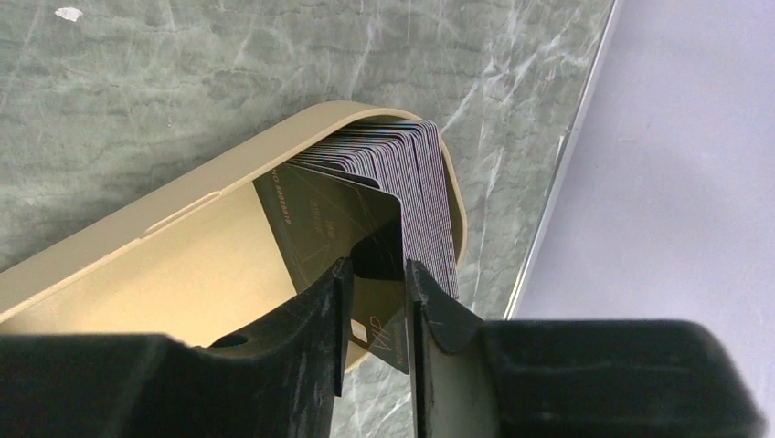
How far away does the tan tray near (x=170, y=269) sit from the point where this was shot (cm)? Digits only. Answer: 15.9
Is the tan tray further left than the gripper is? Answer: yes
